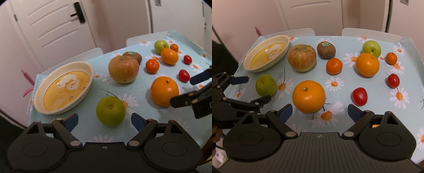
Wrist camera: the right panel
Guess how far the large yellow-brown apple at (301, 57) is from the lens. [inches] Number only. 8.3
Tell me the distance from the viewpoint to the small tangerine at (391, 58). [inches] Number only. 8.5
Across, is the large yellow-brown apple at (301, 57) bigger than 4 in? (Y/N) N.
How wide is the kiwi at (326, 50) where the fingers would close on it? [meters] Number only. 0.051
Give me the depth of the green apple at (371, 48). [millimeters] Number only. 221
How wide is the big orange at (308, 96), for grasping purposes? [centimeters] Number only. 5.9
